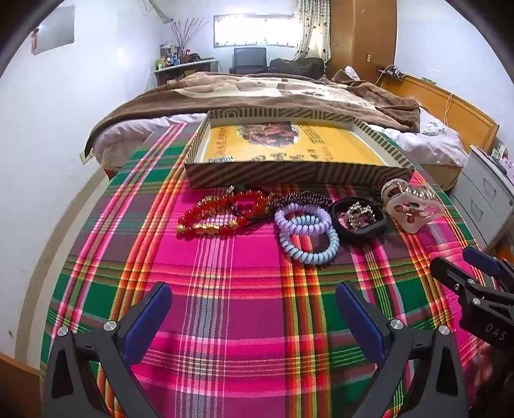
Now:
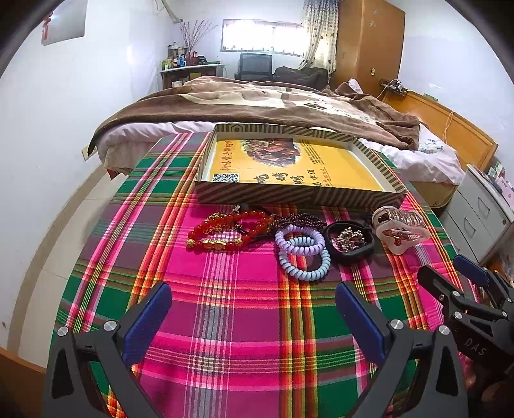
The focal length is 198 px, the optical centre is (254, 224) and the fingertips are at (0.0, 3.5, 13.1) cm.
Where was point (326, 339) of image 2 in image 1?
[339, 331]
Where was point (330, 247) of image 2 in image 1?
[337, 225]
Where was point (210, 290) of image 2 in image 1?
[202, 280]
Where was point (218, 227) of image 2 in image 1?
[211, 211]
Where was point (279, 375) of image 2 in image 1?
[285, 377]
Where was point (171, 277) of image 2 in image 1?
[160, 268]
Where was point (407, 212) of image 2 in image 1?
[418, 185]
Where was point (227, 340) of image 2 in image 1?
[222, 337]
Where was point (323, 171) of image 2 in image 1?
[324, 150]
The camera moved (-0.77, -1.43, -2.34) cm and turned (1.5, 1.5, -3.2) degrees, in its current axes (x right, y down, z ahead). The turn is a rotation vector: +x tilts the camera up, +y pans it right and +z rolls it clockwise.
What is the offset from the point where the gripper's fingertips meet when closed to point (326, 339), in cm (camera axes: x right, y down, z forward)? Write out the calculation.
In image 1: (339, 331)
Lens distortion: too large to triangulate
Depth: about 14.1 cm
Right of the camera: about 6.1 cm
Down from the camera: about 9.8 cm
Offset = (right, down, depth) - fingertips = (6.1, 9.8, 14.1) - (0.0, 3.5, 13.1) = (6.1, 6.3, 1.0) cm
Between the fingers? no
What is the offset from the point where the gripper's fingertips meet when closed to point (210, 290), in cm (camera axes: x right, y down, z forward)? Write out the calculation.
In image 1: (202, 280)
Lens distortion: small
Without the rotation = (202, 280) rotated by (-1.5, -1.5, 3.2) degrees = (193, 283)
Shift in x = 193 - 210 = -17 px
Pixels from centre = 193 - 254 = -61 px
Depth = (focal length * move right - pixels from centre * move ahead) / shift = (198 * (-0.77) - (-61) * (-2.34)) / (-17) = (-152.46 - 142.74) / (-17) = -295.2 / (-17) = 17.4 cm
Right of the camera: about -4.1 cm
Down from the camera: about 6.1 cm
Offset = (right, down, depth) - fingertips = (-4.1, 6.1, 17.4) - (0.0, 3.5, 13.1) = (-4.1, 2.6, 4.3) cm
Between the fingers? no
